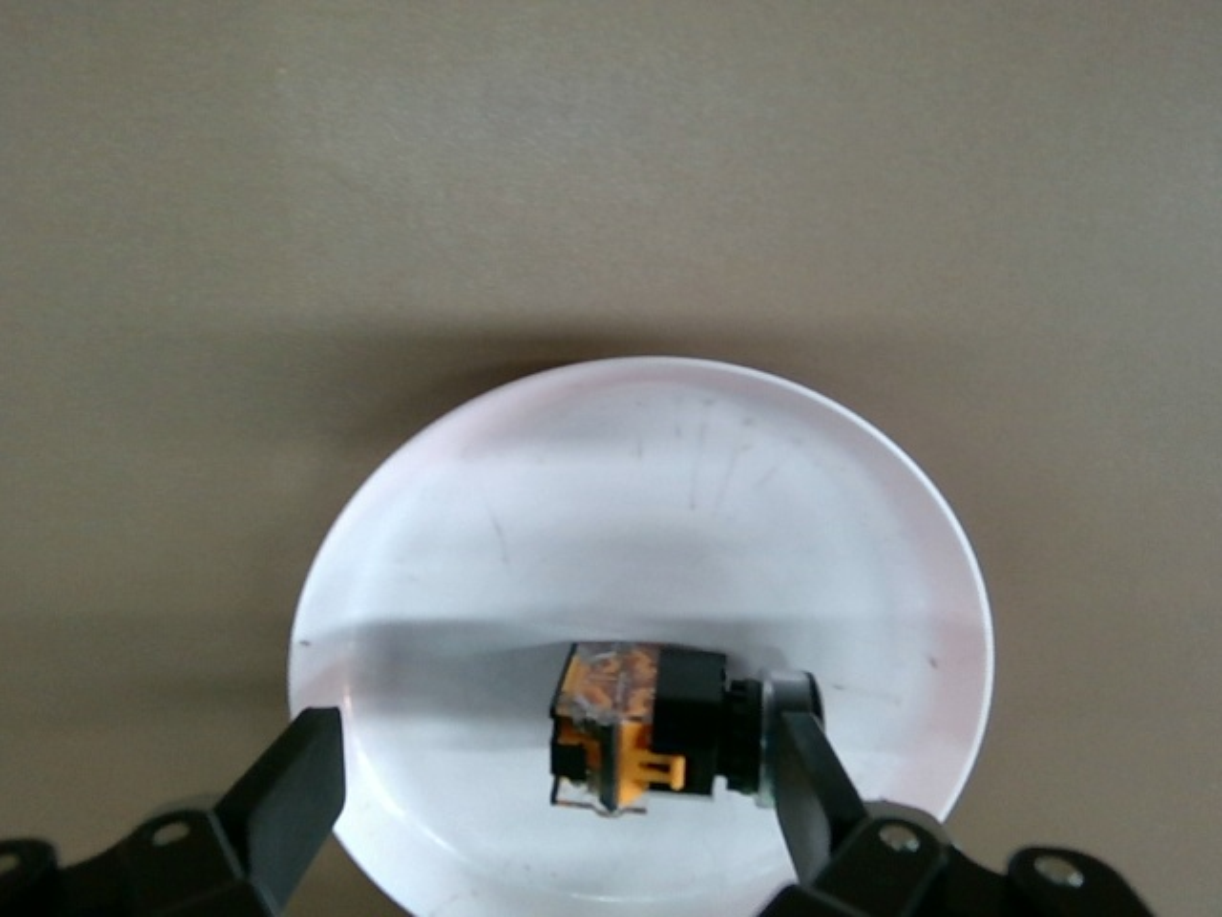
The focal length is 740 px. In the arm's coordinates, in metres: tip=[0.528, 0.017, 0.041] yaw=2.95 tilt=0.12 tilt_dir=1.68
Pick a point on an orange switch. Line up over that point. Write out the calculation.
Orange switch: at (638, 726)
Where the gripper would land: (568, 678)
Offset right in the image ≈ 0.018 m
Offset up in the image ≈ -0.007 m
Image right, in the arm's axes = (cos(yaw), sin(yaw)) = (cos(2.95), sin(2.95)) = (-0.982, 0.190)
Image up, in the arm's axes = (-sin(yaw), cos(yaw)) = (-0.190, -0.982)
Move = offset right × image right + offset up × image up = 0.018 × (-0.982, 0.190) + (-0.007) × (-0.190, -0.982) = (-0.016, 0.010) m
Goal = tip + move = (0.528, 0.017) + (-0.016, 0.010) = (0.512, 0.027) m
Distance to move = √((-0.016)² + 0.010²) = 0.019 m
Lined up before moving (within 0.02 m)? 0.019 < 0.02, so yes
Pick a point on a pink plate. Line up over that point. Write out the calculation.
Pink plate: at (650, 497)
Where the gripper would land: (568, 678)
Offset right in the image ≈ 0.023 m
Offset up in the image ≈ 0.041 m
Image right, in the arm's axes = (cos(yaw), sin(yaw)) = (cos(2.95), sin(2.95)) = (-0.982, 0.190)
Image up, in the arm's axes = (-sin(yaw), cos(yaw)) = (-0.190, -0.982)
Move = offset right × image right + offset up × image up = 0.023 × (-0.982, 0.190) + 0.041 × (-0.190, -0.982) = (-0.030, -0.036) m
Goal = tip + move = (0.528, 0.017) + (-0.030, -0.036) = (0.498, -0.019) m
Distance to move = √((-0.030)² + (-0.036)²) = 0.047 m
Lined up before moving (within 0.02 m)? 0.047 ≥ 0.02, so no
